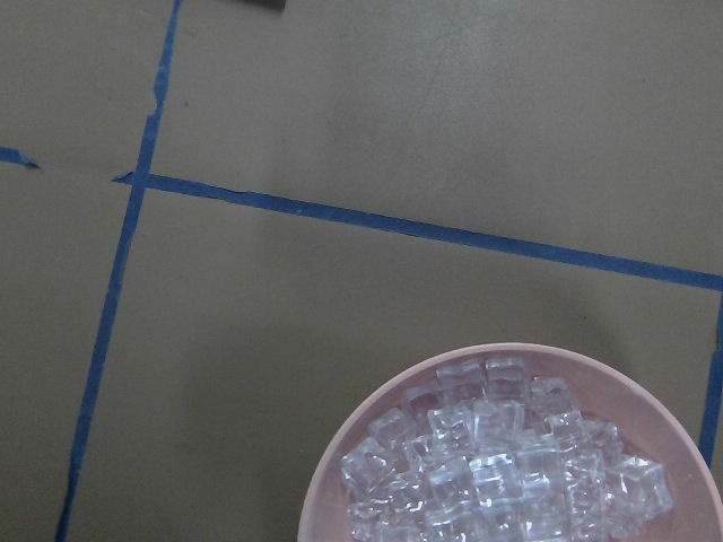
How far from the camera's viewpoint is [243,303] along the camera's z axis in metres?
0.35

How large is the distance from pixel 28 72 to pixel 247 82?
159 millimetres

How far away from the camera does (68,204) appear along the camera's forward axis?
0.36 m

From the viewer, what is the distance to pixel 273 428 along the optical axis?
13.71 inches

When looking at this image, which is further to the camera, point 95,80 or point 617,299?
point 95,80

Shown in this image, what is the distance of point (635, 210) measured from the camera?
1.145 ft

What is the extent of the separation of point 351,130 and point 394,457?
8.43 inches

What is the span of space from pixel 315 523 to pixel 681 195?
1.010 ft

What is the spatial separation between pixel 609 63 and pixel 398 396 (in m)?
0.27

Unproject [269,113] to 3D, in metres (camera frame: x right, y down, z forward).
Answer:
(-0.065, -0.108, 0.363)

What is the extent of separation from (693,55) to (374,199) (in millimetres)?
238

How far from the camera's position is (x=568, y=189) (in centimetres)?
35.1

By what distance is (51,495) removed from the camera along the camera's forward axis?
351 mm

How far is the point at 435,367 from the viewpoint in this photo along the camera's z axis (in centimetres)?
25.7

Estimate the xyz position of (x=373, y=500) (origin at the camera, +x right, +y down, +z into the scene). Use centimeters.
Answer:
(0.6, 13.2, 29.7)

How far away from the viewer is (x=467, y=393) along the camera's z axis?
284mm

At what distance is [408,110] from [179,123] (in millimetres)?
160

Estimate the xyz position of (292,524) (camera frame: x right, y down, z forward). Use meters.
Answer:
(-0.047, 0.168, 0.344)

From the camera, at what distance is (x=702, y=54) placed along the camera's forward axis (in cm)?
35.4
